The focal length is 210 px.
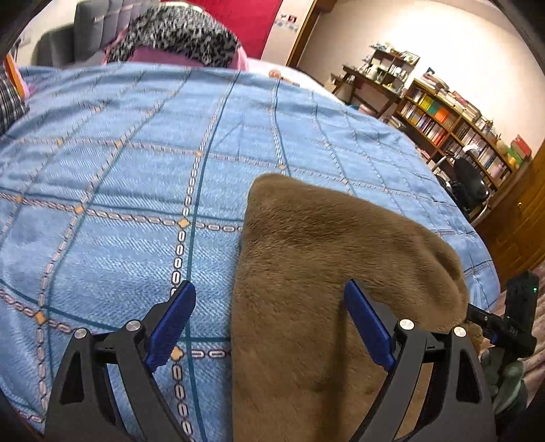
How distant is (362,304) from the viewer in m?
0.089

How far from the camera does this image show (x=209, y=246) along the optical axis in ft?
0.639

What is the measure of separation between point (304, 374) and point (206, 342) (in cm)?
8.1

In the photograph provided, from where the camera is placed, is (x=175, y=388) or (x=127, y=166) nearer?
(x=175, y=388)

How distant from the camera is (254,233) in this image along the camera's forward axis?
147mm

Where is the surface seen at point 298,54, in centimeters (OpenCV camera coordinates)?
(81.6, -478.2, 441.4)

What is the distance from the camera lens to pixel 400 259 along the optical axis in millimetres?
140

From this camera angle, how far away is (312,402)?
0.080m

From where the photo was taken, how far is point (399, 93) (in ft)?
6.621

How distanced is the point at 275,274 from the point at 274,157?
260 millimetres

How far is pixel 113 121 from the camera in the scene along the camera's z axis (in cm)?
26.4

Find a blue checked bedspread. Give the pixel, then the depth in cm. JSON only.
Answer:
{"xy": [119, 177], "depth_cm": 20.8}

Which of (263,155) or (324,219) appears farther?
(263,155)

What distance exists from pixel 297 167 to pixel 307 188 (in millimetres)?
195

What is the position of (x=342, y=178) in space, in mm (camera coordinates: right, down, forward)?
(139, -89, 378)

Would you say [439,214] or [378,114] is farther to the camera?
[378,114]

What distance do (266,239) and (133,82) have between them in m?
0.570

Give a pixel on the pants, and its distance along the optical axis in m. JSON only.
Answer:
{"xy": [316, 272], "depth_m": 0.124}

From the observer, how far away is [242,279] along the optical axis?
0.133 m
